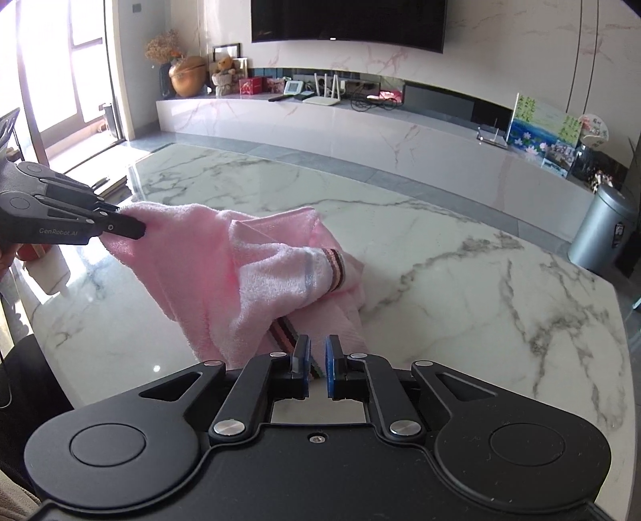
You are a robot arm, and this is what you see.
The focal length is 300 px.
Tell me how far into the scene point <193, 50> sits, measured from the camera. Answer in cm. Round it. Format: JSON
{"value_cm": 177}
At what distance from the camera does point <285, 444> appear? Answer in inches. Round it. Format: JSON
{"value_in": 2}
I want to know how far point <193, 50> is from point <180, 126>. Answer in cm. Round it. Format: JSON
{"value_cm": 66}
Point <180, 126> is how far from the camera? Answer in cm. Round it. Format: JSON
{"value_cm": 202}
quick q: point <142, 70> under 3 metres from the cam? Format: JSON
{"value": true}
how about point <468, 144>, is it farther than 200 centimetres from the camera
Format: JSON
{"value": false}
